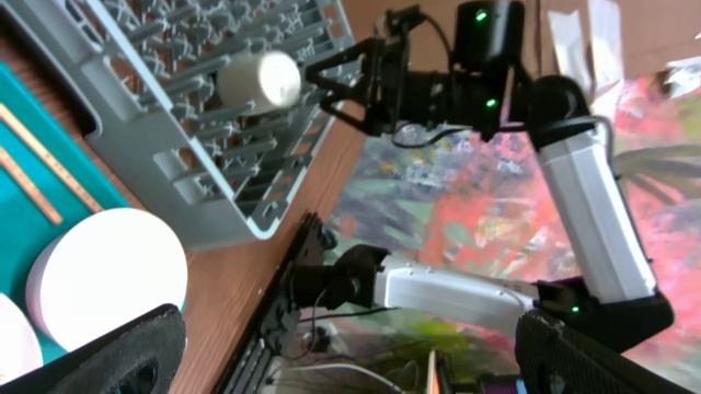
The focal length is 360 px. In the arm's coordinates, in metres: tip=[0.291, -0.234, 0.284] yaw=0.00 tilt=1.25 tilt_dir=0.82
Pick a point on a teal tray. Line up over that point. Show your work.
Teal tray: at (27, 231)
Where the gripper would land: left of the image
Error right in the image ~ 0.042 m
Error up in the image ~ 0.060 m
Image right, in the arm's axes = (cos(yaw), sin(yaw)) = (cos(0.00), sin(0.00)) = (1.000, 0.000)
Image up, in the arm's axes = (-sin(yaw), cos(yaw)) = (0.000, 1.000)
Move = error right * image right + error up * image up = 0.042 * (1.000, 0.000) + 0.060 * (0.000, 1.000) = (0.042, 0.060) m
Target = tip + move = (0.291, -0.234) + (0.042, 0.060) = (0.333, -0.174) m
Distance to move = sqrt(0.042**2 + 0.060**2) = 0.073 m
Already lined up (within 0.02 m)? 0.073 >= 0.02, so no
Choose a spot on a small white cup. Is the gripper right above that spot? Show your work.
Small white cup: at (261, 78)
Where the gripper would land: left of the image
Error right in the image ~ 0.160 m
Error up in the image ~ 0.243 m
Image right, in the arm's axes = (cos(yaw), sin(yaw)) = (cos(0.00), sin(0.00)) = (1.000, 0.000)
Image up, in the arm's axes = (-sin(yaw), cos(yaw)) = (0.000, 1.000)
Move = error right * image right + error up * image up = 0.160 * (1.000, 0.000) + 0.243 * (0.000, 1.000) = (0.160, 0.243) m
Target = tip + move = (0.291, -0.234) + (0.160, 0.243) = (0.451, 0.009) m
Distance to move = sqrt(0.160**2 + 0.243**2) = 0.291 m
Lined up (within 0.02 m)? 0.291 >= 0.02, so no
